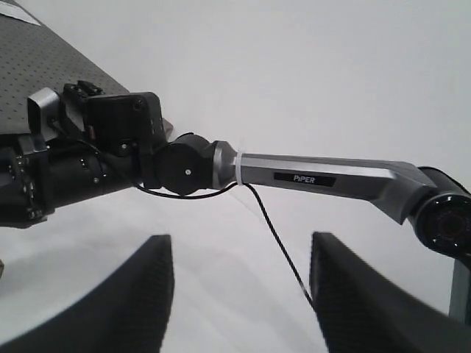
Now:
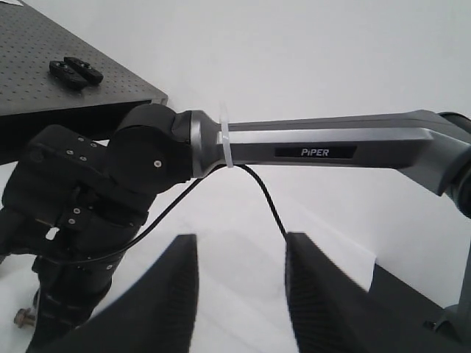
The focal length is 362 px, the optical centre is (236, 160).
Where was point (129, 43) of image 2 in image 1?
[141, 72]
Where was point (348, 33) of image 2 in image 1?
[353, 86]
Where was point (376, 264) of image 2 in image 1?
hidden
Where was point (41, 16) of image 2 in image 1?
[57, 37]
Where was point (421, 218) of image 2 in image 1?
[412, 270]
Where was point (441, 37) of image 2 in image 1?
[440, 100]
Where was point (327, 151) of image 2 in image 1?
moved
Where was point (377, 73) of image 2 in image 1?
[378, 126]
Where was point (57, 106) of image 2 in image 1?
hidden
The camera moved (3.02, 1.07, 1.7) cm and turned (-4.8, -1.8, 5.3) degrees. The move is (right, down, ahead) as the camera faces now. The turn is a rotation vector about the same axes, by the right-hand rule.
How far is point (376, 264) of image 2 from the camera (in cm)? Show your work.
In image 1: hidden, so can't triangulate
Estimated depth ≈ 79.7 cm
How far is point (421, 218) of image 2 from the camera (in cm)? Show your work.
In image 1: (412, 270)
Lens distortion: small
Corrected for the turn = (412, 270) rotated by (4.8, 1.8, -5.3) degrees = (431, 222)
Disparity in x = 431 − 421 = 10 px
Pixels from centre = 431 − 236 = 195 px
Depth = (focal length × move right − pixels from centre × move ahead) / disparity = (362 × 3.02 − 195 × 1.7) / 10 = (1093.24 − 331.5) / 10 = 761.74 / 10 = 76.2 cm
